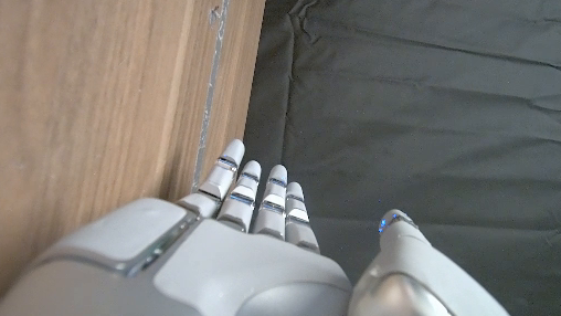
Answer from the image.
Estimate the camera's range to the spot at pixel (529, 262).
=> Roughly 55.2cm from the viewpoint.
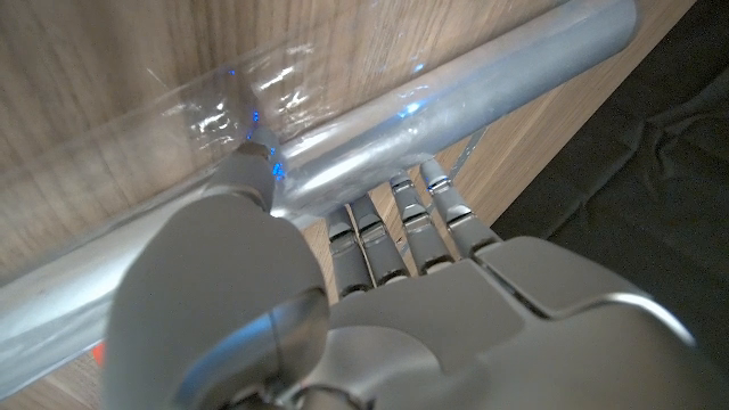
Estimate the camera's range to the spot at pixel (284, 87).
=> Roughly 13.0cm from the viewpoint.
